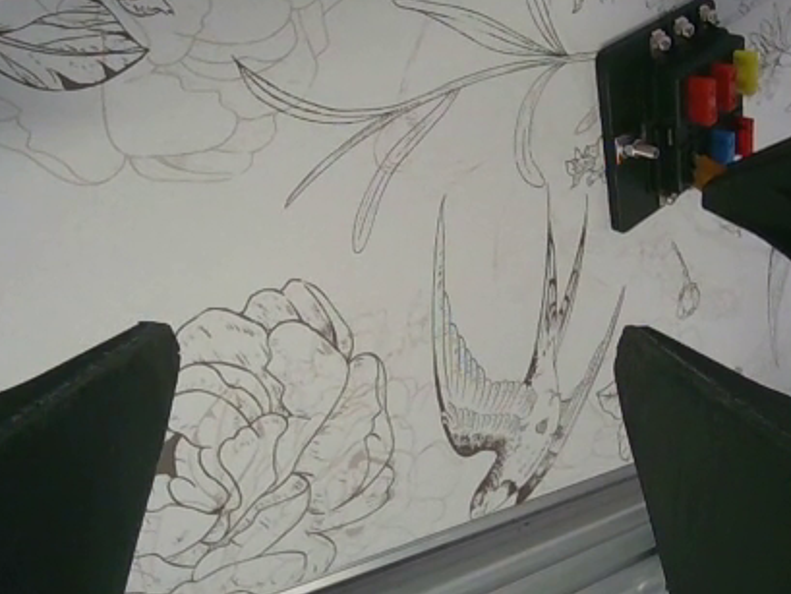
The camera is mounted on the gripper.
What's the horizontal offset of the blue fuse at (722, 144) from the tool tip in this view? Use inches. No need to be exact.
6 in to the right.
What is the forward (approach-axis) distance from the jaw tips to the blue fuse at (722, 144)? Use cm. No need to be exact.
Roughly 16 cm.
